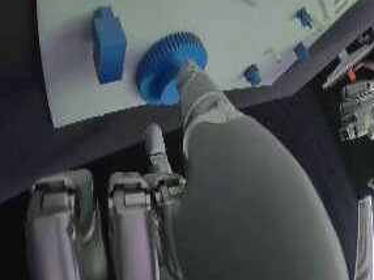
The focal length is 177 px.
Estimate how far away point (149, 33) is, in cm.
10.0
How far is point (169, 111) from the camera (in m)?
0.224
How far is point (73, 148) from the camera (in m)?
0.158
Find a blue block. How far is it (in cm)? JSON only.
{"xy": [108, 43], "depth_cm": 6.3}
